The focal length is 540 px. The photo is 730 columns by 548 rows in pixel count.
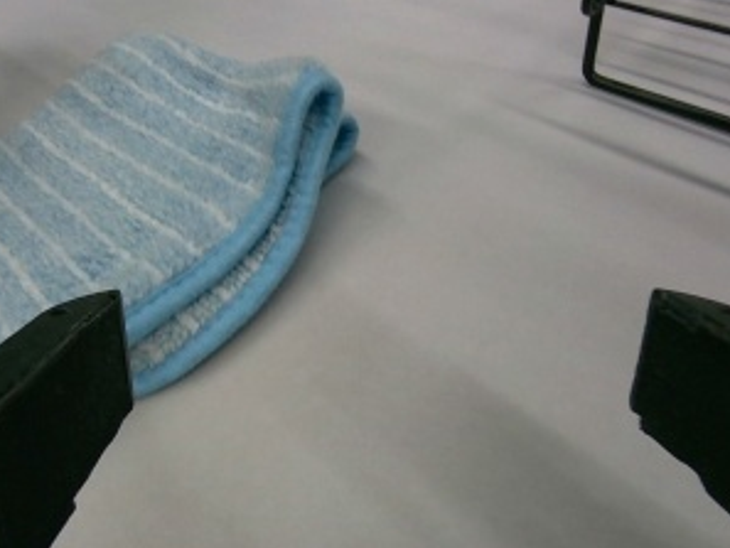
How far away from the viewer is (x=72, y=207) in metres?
0.188

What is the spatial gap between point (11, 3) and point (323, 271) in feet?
1.084

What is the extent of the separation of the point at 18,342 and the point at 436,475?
10.2 centimetres

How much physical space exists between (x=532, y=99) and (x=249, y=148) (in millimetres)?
110

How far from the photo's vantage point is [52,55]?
11.47 inches

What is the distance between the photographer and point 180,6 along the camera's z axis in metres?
0.298

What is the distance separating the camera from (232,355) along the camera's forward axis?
0.540ft

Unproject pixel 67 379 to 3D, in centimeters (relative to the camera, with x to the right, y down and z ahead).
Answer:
(-4.1, 1.5, 7.1)

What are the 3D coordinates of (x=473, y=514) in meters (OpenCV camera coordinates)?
(0.026, 0.058, 0.131)

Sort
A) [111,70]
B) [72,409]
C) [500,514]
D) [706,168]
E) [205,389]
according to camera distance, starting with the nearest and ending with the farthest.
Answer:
[72,409] → [500,514] → [205,389] → [706,168] → [111,70]

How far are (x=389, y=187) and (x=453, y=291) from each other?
50 millimetres

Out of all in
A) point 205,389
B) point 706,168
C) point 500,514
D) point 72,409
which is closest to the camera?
point 72,409

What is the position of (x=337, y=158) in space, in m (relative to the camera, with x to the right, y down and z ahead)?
(-0.010, -0.043, 0.199)

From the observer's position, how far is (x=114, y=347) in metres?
0.084

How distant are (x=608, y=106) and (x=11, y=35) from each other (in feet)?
1.116

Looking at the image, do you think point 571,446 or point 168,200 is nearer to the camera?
point 571,446

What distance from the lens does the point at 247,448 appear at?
147 millimetres

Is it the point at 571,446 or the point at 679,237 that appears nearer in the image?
the point at 571,446

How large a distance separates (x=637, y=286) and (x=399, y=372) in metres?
0.073

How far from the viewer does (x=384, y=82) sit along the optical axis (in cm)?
23.0

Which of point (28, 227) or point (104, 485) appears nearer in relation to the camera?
point (104, 485)

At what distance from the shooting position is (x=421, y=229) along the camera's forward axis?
18.2cm

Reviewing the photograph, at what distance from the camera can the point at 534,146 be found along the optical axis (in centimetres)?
19.6
